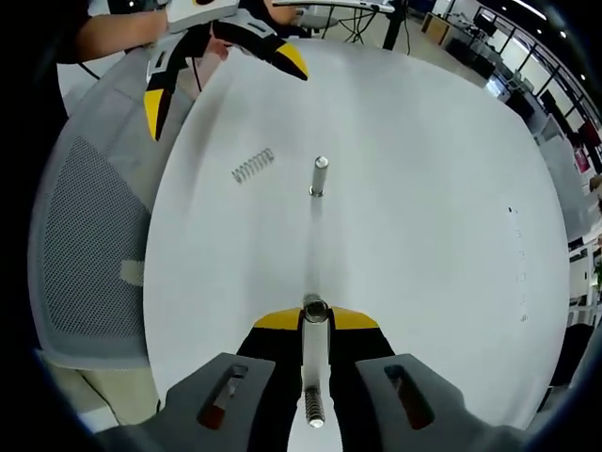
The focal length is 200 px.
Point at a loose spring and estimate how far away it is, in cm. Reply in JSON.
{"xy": [251, 165], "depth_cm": 22.3}
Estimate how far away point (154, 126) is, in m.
0.127
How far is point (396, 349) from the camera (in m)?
0.164
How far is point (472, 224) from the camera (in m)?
0.215
